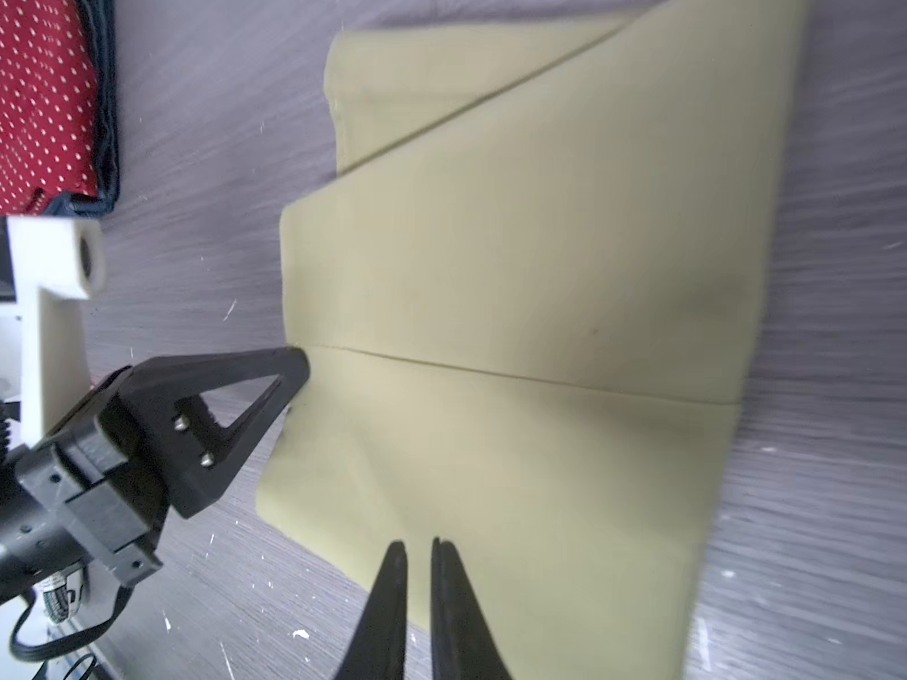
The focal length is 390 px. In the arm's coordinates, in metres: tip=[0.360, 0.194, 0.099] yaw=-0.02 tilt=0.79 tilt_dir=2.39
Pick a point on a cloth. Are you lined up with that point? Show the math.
Cloth: at (525, 258)
Going straight down, the gripper lands at: (526, 480)
Error right in the image ≈ 0.001 m
Error up in the image ≈ 0.082 m
Image right, in the arm's axes = (cos(yaw), sin(yaw)) = (cos(-0.02), sin(-0.02)) = (1.000, -0.020)
Image up, in the arm's axes = (-sin(yaw), cos(yaw)) = (0.020, 1.000)
Move = error right × image right + error up × image up = 0.001 × (1.000, -0.020) + 0.082 × (0.020, 1.000) = (0.003, 0.082) m
Goal = tip + move = (0.360, 0.194) + (0.003, 0.082) = (0.363, 0.276) m
Length of the move = √(0.003² + 0.082²) = 0.082 m
Lined up (within 0.02 m)? 0.082 ≥ 0.02, so no
